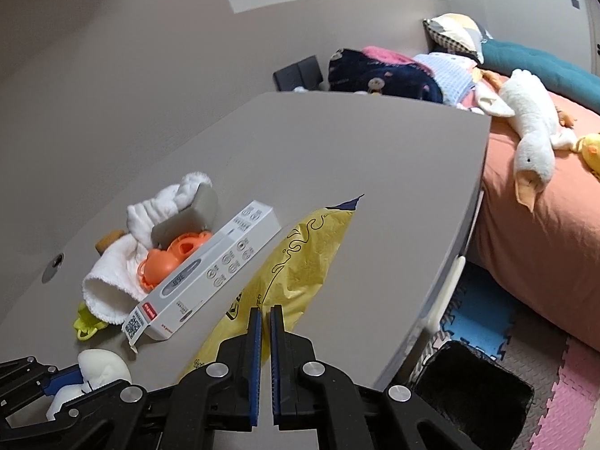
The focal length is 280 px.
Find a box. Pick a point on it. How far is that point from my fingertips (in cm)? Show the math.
Where the fingertips would meet: pixel (268, 323), depth ≈ 12.9 cm
Box: pixel (171, 304), depth ≈ 19.9 cm
Forward = object depth - fingertip depth = 19.9 - 12.9 = 7.0 cm
Right of the fingertips ≈ -7.3 cm
Down from the fingertips ≈ 0.8 cm
Total distance = sqrt(forward^2 + right^2 + down^2) = sqrt(7.0^2 + (-7.3)^2 + 0.8^2) = 10.1 cm
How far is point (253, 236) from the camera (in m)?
0.231
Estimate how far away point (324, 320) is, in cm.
18.0
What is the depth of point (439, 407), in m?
0.591
